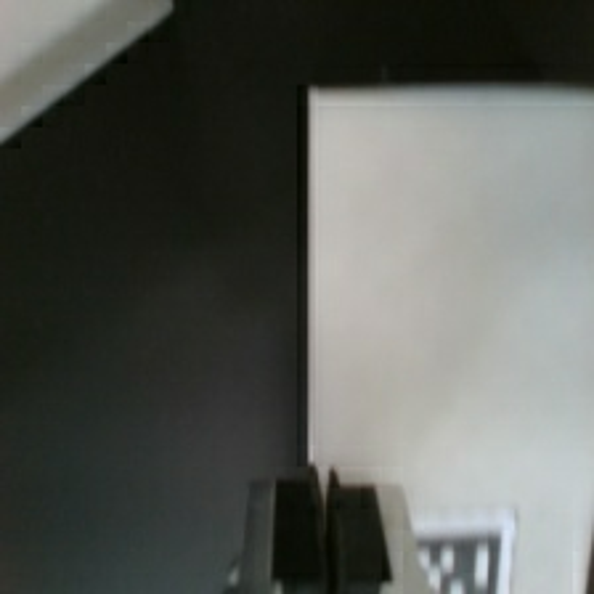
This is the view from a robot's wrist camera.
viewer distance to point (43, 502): 116 millimeters
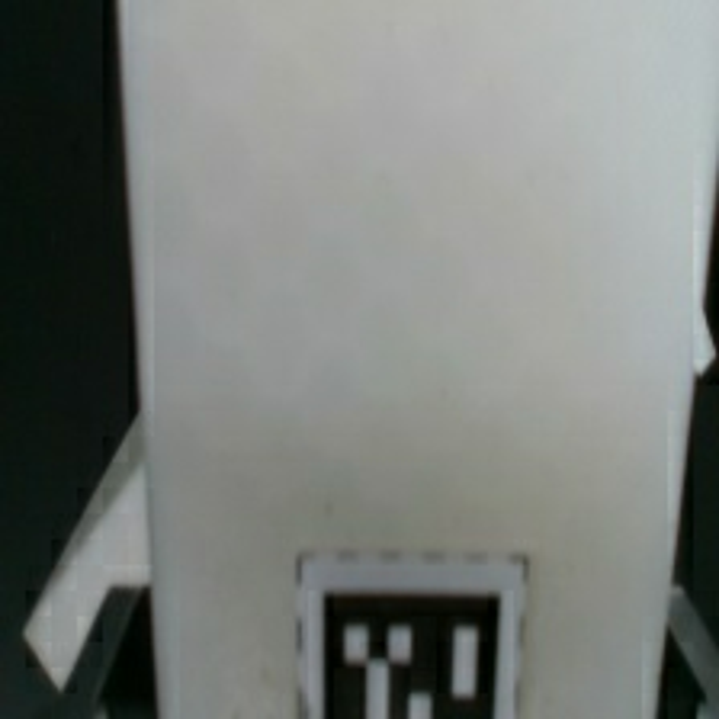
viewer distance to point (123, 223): 218 millimeters
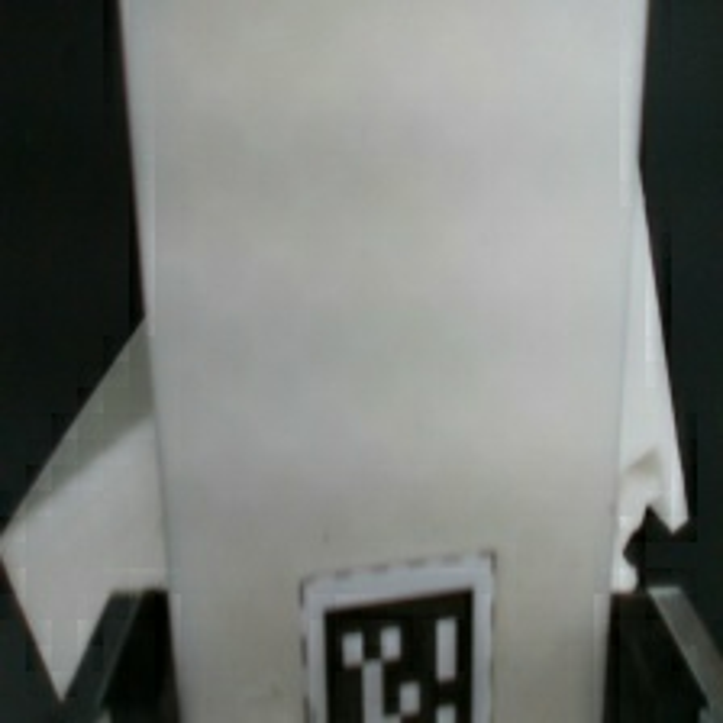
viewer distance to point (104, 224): 208 millimeters
